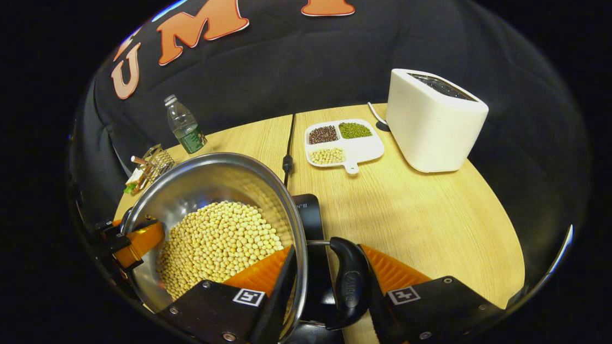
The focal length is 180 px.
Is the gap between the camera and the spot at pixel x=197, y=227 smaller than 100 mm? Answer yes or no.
no
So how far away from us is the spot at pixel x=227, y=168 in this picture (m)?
0.198 m, roughly.
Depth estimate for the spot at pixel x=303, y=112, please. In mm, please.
About 507 mm from the camera.
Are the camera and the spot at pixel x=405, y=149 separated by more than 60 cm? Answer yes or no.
no
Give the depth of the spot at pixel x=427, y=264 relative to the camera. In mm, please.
Roughly 146 mm from the viewpoint.
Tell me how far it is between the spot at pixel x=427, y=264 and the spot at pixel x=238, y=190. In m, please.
I get 0.262 m.
